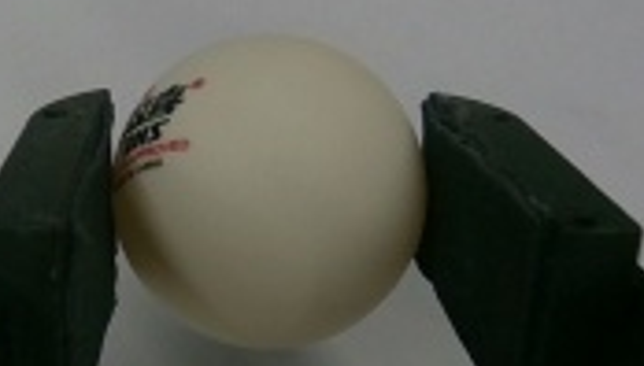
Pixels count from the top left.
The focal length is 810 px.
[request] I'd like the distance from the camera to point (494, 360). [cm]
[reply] 8.2cm.
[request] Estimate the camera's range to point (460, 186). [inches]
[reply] 3.4in.
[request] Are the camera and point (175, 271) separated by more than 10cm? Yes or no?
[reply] No.
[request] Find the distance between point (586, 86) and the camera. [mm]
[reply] 173mm.
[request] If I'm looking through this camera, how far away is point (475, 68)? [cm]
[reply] 16.9cm.
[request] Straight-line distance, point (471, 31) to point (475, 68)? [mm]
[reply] 9mm.
